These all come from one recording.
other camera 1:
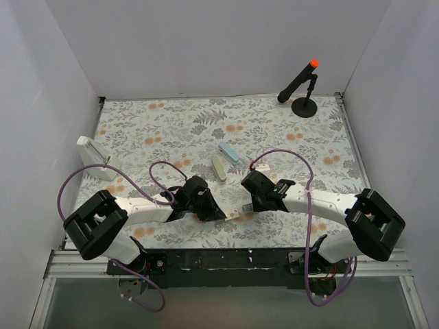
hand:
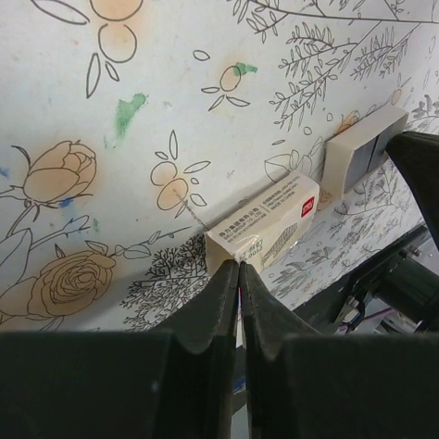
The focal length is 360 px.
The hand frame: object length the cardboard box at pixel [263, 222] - 0.061 metres
